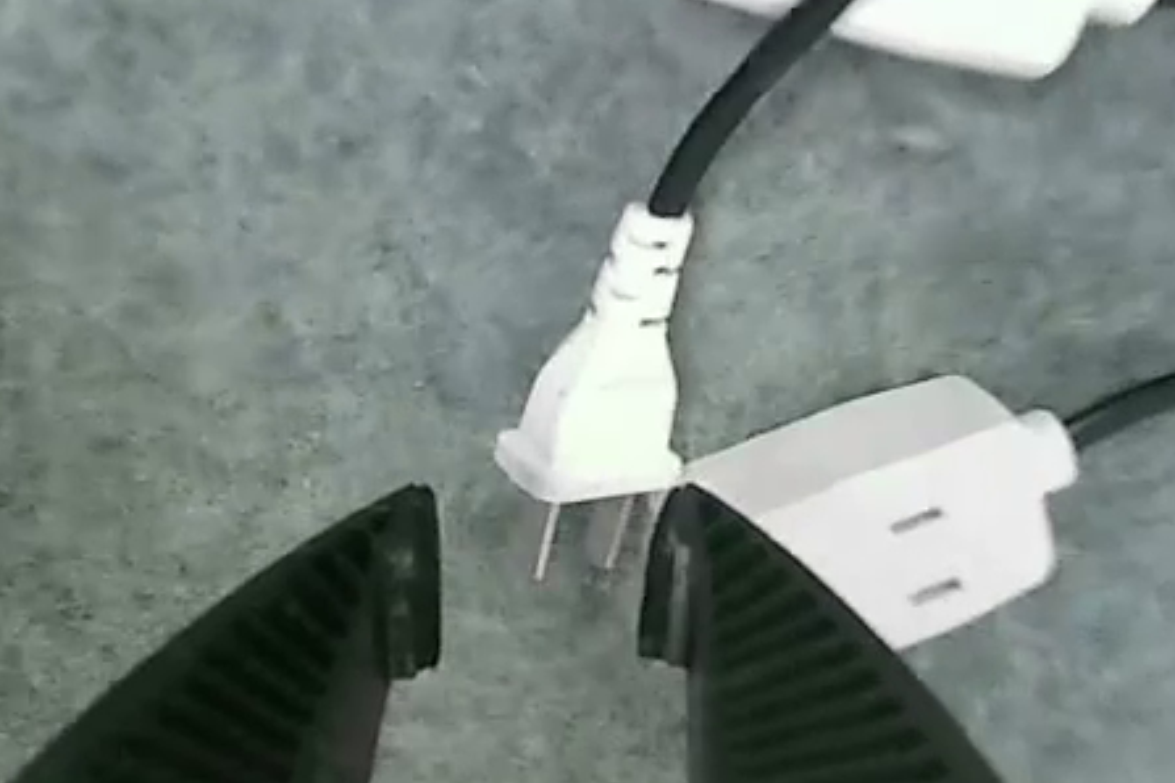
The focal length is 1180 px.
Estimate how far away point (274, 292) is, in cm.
16.1
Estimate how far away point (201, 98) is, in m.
0.149
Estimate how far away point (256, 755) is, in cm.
9.2
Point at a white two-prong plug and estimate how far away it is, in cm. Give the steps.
Pixel: (592, 434)
Edges: (548, 361), (672, 429)
Size in pixels = sqrt((672 - 548)**2 + (429 - 361)**2) = 141 px
Physical size ~ 2.0 cm
Depth = focal length * physical size / size in pixels = 1180 * 2.0 / 141 = 16.7 cm
